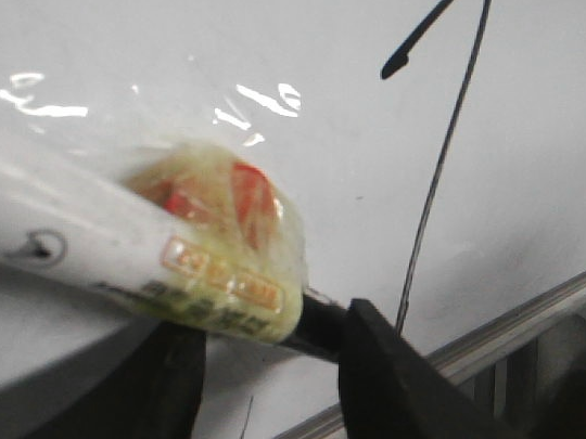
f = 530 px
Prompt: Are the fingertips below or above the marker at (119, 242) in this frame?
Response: below

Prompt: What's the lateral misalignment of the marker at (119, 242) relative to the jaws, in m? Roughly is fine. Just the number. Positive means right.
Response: -0.02

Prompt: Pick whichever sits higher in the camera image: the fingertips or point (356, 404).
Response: the fingertips

